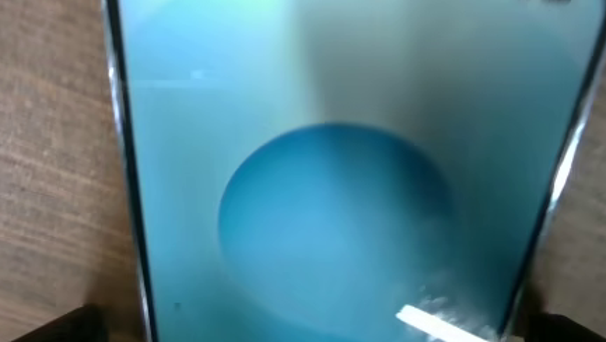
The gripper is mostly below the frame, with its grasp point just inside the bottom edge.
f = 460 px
how do i move the hand so it points straight at the phone @ column 354, row 69, left/right and up/down Answer: Right 0.5 centimetres and up 5.7 centimetres
